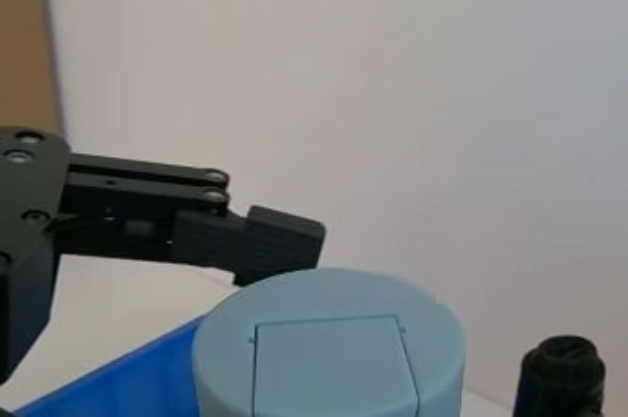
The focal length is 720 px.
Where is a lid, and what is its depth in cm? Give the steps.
Location: (326, 366)
Edges: (198, 395), (460, 395)
Apparent span = 460 - 198 = 262 px
Actual span: about 4.2 cm
Distance from the camera = focal length * actual span / apparent span = 720 * 4.2 / 262 = 11.5 cm
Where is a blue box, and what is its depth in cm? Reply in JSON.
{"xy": [134, 406], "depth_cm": 49.3}
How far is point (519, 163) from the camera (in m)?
0.488
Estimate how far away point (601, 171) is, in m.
0.453
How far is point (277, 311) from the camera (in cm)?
12.7
